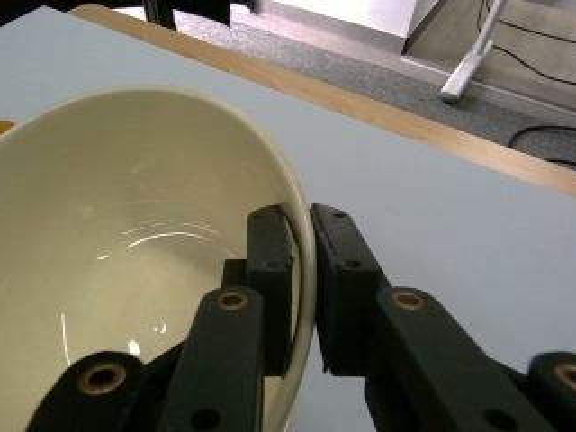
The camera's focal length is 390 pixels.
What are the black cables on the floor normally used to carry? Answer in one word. Electricity
How far away does the point at (573, 96) sit from the point where this was shot, in m? Return JSON. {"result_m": 1.62}
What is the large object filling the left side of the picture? A cream-coloured bowl
Quick one: depth of the cream bowl located at (60, 270), in m? Return JSON. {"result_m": 0.16}
Which sits further from the lens, the point at (15, 38) or the point at (47, 98)? Return JSON. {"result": "point at (15, 38)"}
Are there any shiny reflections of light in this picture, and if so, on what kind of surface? Yes, on a glossy glazed surface
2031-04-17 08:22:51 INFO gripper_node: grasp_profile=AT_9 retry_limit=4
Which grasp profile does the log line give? AT_9
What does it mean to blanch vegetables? Boil briefly, then cool in ice water
